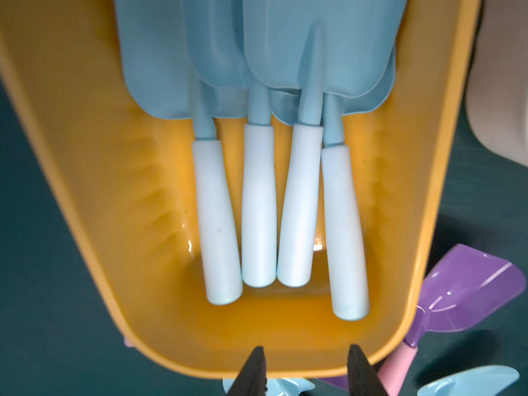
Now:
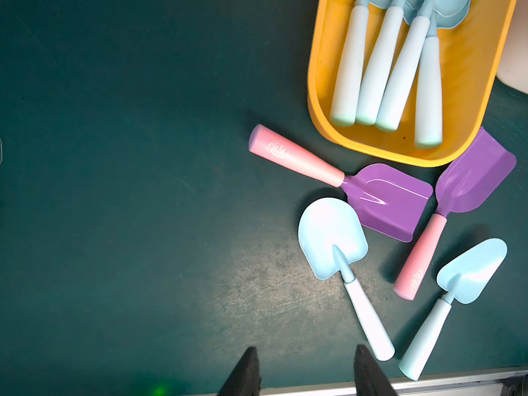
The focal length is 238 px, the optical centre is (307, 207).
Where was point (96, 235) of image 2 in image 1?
[65, 391]
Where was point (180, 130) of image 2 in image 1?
[81, 313]
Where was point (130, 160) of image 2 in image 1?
[56, 342]
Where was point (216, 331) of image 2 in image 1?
out of view
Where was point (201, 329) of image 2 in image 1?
out of view
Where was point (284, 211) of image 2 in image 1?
hidden
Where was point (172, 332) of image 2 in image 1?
out of view
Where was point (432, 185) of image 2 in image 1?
hidden
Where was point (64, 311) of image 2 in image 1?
out of view
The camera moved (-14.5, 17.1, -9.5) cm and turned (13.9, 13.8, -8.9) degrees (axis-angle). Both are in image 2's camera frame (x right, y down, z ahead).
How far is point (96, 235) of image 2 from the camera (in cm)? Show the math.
Match in image 1: (65, 391)
Lens distortion: small, but non-square pixels can throw off triangulation
Depth by eye: about 23.9 cm
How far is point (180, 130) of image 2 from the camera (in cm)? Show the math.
Match in image 1: (81, 313)
Lens distortion: small, but non-square pixels can throw off triangulation
Depth by eye: about 23.5 cm
